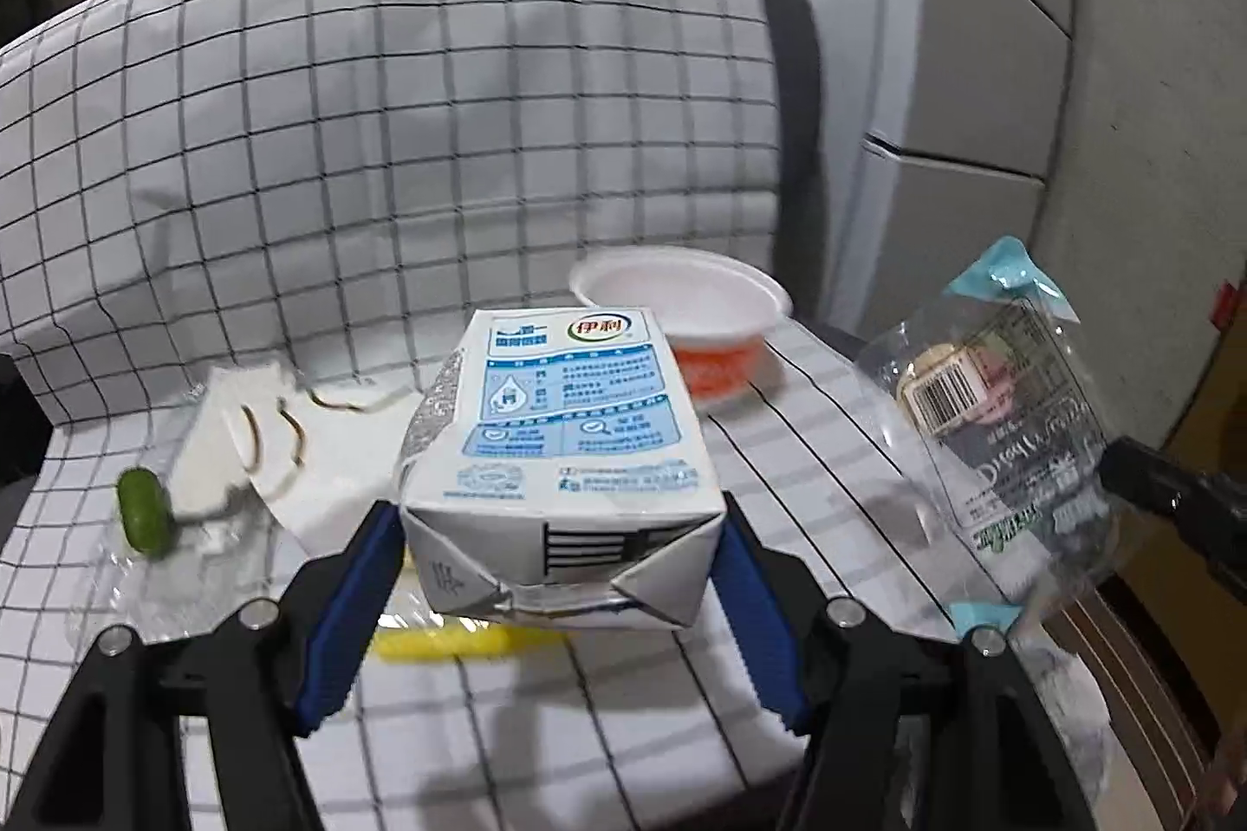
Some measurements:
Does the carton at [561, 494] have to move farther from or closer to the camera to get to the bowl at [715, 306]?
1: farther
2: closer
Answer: 1
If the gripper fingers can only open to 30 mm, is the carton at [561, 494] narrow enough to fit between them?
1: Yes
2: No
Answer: 2
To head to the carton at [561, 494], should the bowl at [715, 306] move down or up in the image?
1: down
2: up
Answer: 1
